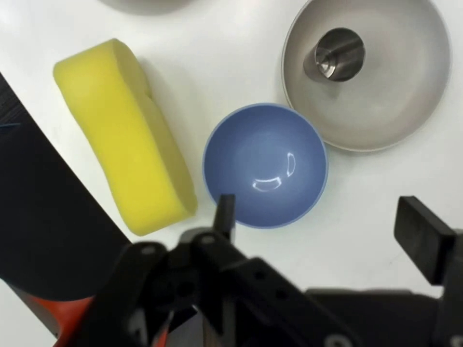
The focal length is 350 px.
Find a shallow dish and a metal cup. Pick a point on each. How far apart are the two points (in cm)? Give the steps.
Shallow dish: pixel (390, 96), depth ≈ 50.3 cm
Metal cup: pixel (342, 54), depth ≈ 40.6 cm
Difference across the image ≈ 9.7 cm
Depth difference = 50.3 - 40.6 = 9.7 cm
Straight-line distance = √(difference across the image² + depth difference²) = √(9.7² + 9.7²) = 13.7 cm
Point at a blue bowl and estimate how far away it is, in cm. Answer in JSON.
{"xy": [265, 159], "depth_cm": 48.7}
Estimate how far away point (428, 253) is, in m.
0.14
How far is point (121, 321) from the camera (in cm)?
8.3
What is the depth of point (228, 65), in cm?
48.8
